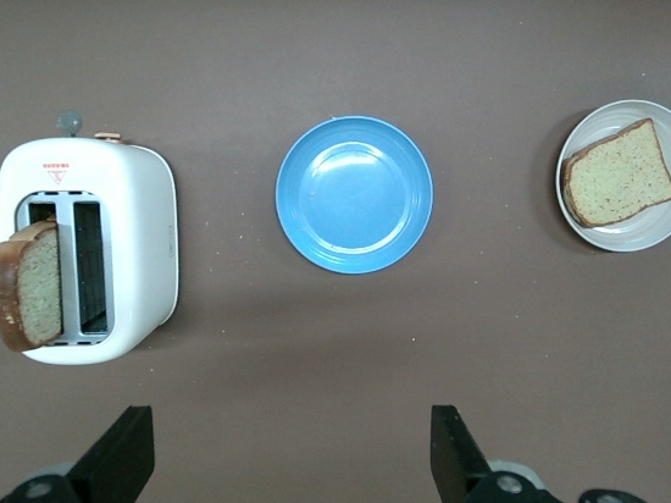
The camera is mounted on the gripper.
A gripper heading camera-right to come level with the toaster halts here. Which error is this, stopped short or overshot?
Overshot

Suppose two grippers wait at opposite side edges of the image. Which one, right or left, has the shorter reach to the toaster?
Left

